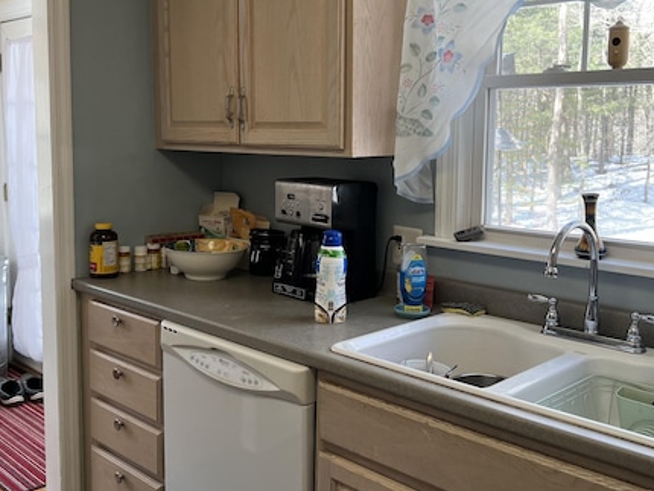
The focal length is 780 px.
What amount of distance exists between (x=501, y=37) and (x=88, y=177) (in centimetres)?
141

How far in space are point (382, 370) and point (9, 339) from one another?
11.3 ft

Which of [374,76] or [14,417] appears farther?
[14,417]

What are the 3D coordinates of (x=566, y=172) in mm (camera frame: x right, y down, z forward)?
(643, -197, 2104)

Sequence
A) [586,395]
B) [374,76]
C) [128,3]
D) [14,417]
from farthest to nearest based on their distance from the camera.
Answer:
[14,417]
[128,3]
[374,76]
[586,395]

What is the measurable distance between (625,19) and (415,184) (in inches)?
27.4

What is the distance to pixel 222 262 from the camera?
2.64 metres

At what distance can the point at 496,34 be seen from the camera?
2.00m

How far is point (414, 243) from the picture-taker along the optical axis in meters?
2.32

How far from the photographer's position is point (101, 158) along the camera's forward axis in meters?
2.65

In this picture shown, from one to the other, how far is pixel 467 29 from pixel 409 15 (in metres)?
0.18

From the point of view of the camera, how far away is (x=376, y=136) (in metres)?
2.20

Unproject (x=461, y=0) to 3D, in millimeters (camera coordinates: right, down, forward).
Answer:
(354, -644, 2042)

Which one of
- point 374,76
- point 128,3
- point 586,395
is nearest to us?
point 586,395

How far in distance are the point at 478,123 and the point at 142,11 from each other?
1259 mm

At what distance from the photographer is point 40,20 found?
98.0 inches

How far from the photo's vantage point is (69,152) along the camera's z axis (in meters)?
2.56

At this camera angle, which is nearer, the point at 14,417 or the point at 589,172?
the point at 589,172

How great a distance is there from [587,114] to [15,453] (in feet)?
8.77

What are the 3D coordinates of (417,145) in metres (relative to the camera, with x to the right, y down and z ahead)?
(0.25, -0.28, 2.14)

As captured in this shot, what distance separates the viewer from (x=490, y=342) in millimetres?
2075

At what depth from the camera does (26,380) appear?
13.3ft

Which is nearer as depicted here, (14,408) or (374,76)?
(374,76)
